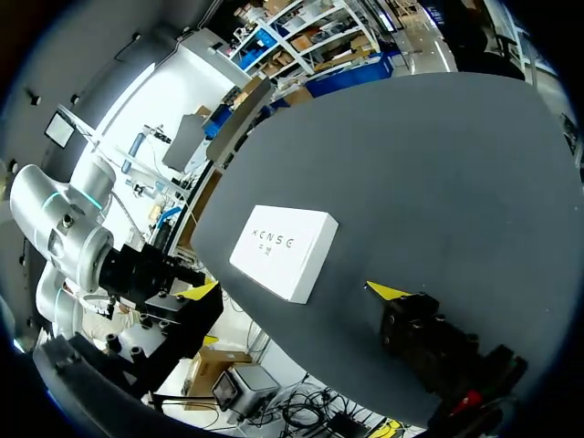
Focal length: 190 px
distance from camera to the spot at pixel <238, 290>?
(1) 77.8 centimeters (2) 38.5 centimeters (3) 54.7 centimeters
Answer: 2
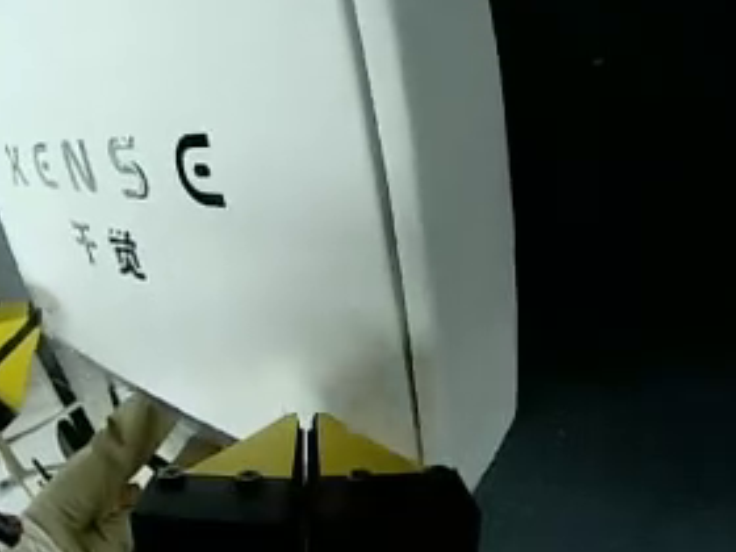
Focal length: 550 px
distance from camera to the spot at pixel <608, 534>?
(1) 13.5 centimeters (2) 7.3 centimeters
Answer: 1
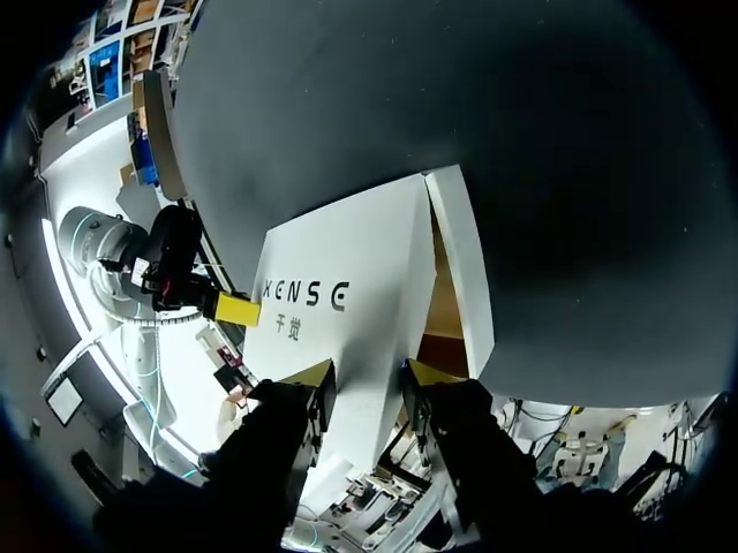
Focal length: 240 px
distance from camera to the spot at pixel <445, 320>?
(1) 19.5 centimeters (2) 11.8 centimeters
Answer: 1
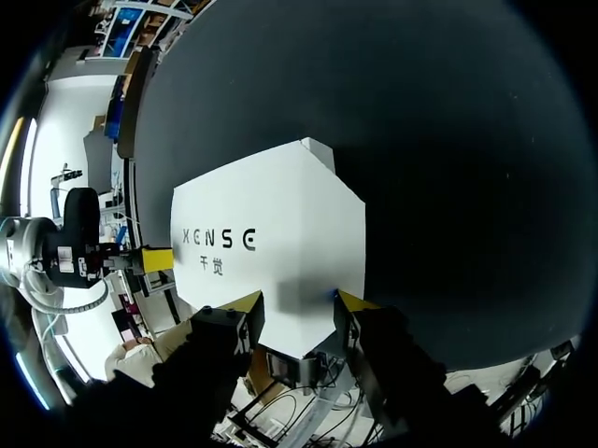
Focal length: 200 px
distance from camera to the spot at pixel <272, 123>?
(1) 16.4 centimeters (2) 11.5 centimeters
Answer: 1
